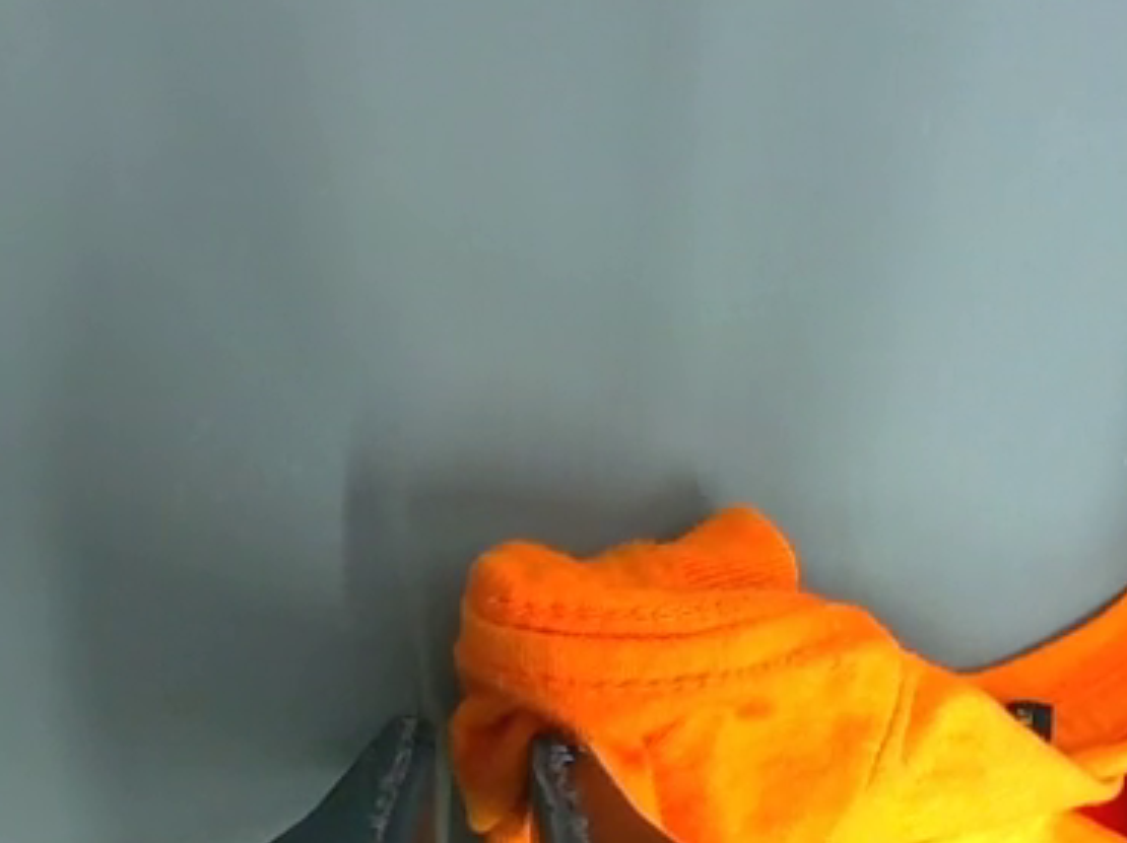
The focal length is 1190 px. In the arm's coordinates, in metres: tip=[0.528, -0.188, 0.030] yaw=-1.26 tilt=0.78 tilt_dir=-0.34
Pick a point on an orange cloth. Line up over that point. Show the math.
Orange cloth: pixel (851, 777)
Spot straight below the gripper: (477, 748)
Error right in the image ≈ 0.049 m
Error up in the image ≈ -0.010 m
Image right, in the arm's axes = (cos(yaw), sin(yaw)) = (cos(-1.26), sin(-1.26)) = (0.306, -0.952)
Image up, in the arm's axes = (-sin(yaw), cos(yaw)) = (0.952, 0.306)
Move = error right × image right + error up × image up = 0.049 × (0.306, -0.952) + (-0.010) × (0.952, 0.306) = (0.005, -0.050) m
Goal = tip + move = (0.528, -0.188) + (0.005, -0.050) = (0.533, -0.238) m
Length of the move = √(0.005² + (-0.050)²) = 0.050 m
Lined up already (within 0.02 m)? 0.050 ≥ 0.02, so no
